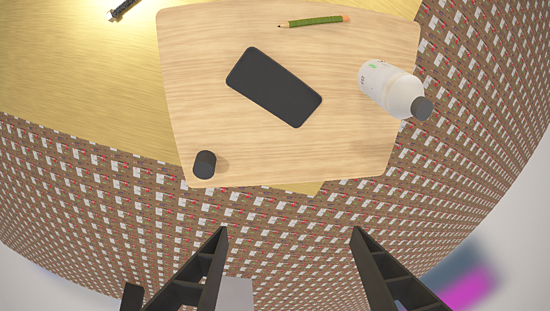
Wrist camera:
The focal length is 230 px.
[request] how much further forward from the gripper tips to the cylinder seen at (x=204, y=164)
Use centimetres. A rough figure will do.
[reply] 25 centimetres
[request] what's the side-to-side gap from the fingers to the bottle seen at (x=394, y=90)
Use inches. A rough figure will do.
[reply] right by 6 inches
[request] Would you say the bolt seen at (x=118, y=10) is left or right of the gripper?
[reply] left
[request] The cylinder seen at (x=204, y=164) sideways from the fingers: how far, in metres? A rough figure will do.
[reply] left by 0.13 metres
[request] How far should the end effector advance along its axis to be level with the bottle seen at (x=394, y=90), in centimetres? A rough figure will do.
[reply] 18 centimetres
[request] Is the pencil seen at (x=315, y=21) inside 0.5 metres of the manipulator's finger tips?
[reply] yes
